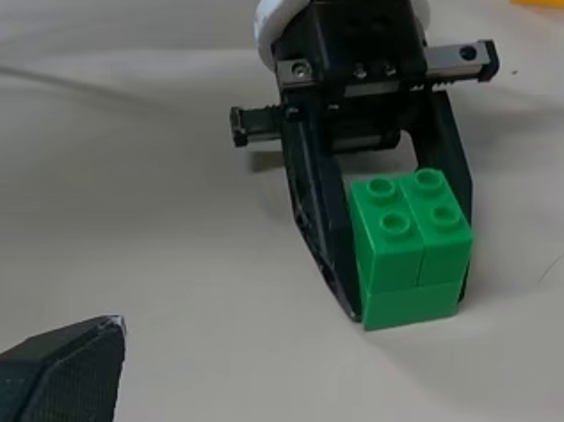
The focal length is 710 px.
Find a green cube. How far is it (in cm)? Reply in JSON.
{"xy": [445, 230], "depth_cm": 20.1}
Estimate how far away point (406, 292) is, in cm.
21.3
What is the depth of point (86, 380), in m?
0.08
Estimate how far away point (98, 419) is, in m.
0.09
